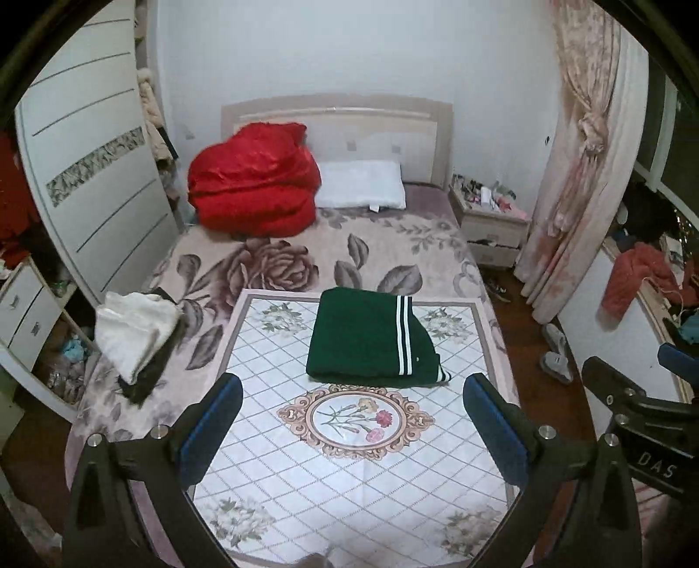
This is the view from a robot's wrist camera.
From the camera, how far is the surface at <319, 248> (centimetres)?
Depth: 108.9 cm.
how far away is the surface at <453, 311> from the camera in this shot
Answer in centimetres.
Estimated at 85.1 cm.
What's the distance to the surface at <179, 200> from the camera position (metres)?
It's roughly 1.722 m from the lens.
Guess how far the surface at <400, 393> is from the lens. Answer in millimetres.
It's roughly 660 mm from the lens.
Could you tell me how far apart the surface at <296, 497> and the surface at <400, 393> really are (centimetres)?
Roughly 37.0 cm.
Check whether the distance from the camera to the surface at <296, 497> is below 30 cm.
no
